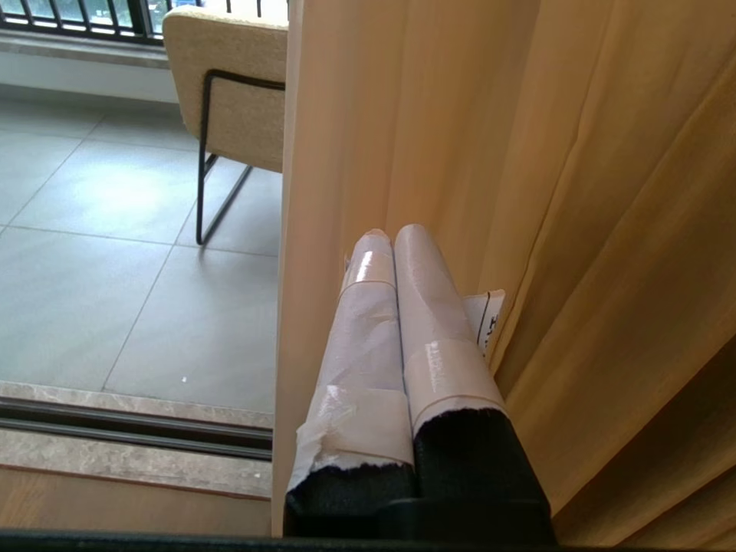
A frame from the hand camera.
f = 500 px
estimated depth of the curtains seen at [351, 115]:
0.3 m
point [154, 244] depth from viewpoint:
1.7 m
